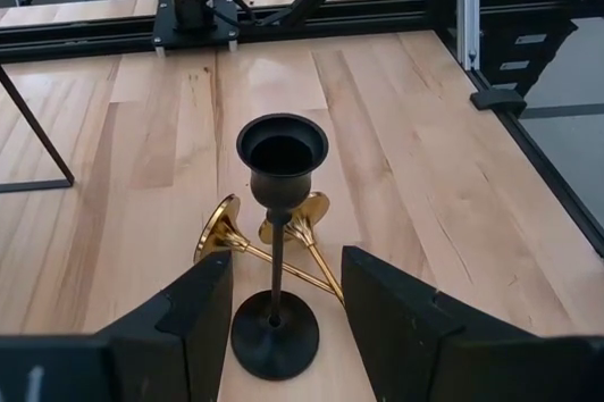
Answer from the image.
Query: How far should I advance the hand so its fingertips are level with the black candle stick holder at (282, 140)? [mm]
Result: Something like 38mm.
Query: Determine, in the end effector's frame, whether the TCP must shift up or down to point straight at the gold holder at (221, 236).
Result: Go down.
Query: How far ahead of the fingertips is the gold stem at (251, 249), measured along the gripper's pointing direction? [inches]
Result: 6.7in.
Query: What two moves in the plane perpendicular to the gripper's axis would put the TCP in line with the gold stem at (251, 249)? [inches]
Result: It's 0.6in left and 3.3in down.
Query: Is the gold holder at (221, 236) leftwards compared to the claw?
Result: yes
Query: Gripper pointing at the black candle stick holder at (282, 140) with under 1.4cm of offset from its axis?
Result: no
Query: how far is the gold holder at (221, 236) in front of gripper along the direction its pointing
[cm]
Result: 16.6cm along the approach axis.
